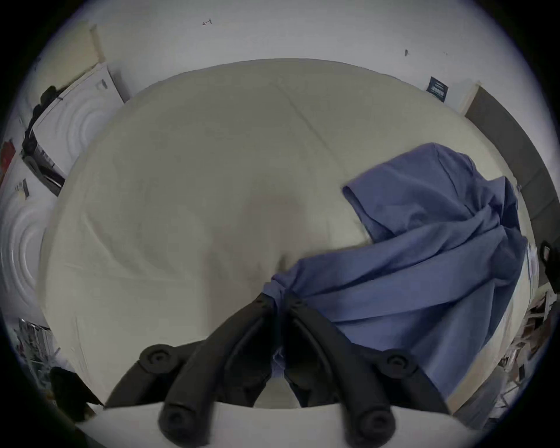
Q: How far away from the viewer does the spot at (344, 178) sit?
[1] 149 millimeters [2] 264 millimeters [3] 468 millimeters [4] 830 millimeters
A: [1] 149 millimeters
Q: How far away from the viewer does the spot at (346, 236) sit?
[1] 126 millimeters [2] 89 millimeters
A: [1] 126 millimeters
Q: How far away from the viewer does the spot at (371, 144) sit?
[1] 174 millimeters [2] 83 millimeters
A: [1] 174 millimeters
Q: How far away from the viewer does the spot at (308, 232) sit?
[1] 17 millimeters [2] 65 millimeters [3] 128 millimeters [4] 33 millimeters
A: [3] 128 millimeters
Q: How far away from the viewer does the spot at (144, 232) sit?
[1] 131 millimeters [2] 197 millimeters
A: [1] 131 millimeters
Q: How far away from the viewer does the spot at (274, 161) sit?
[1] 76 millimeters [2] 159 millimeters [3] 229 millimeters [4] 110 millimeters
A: [2] 159 millimeters
